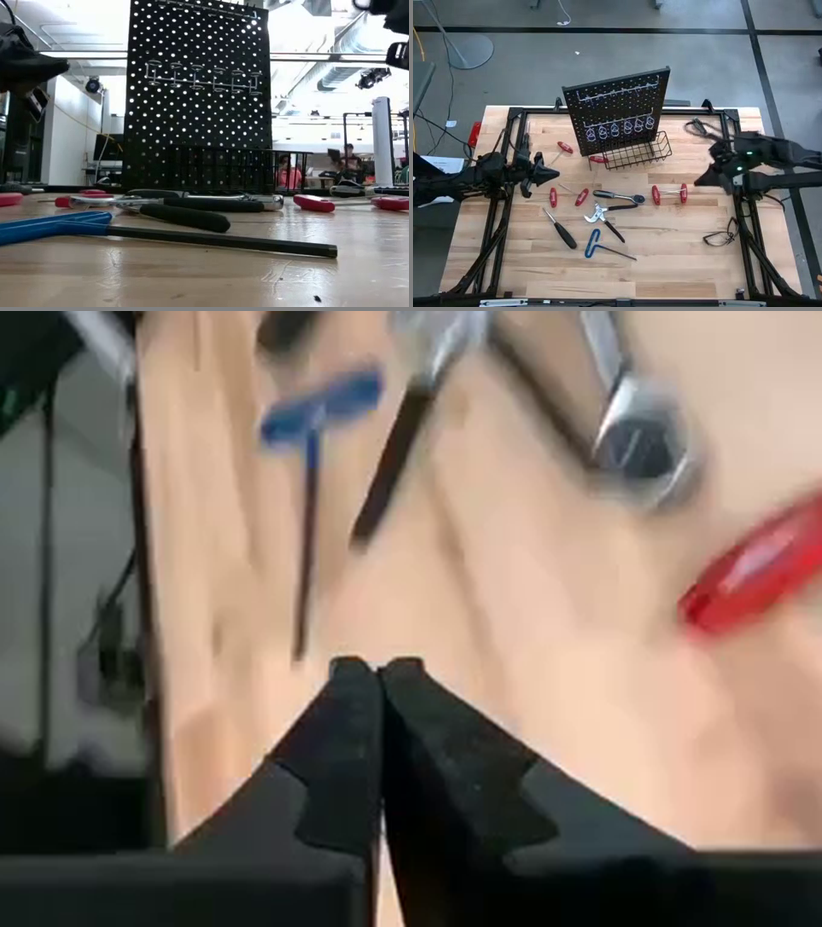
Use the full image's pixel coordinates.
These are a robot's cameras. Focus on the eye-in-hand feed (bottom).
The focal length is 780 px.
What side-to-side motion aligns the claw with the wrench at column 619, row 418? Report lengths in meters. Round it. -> Close to 0.13 m to the right.
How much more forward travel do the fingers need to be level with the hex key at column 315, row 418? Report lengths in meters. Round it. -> That'd be 0.41 m.
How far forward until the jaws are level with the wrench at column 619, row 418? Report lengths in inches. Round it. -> The wrench at column 619, row 418: 10 in.
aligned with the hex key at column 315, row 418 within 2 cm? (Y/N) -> N
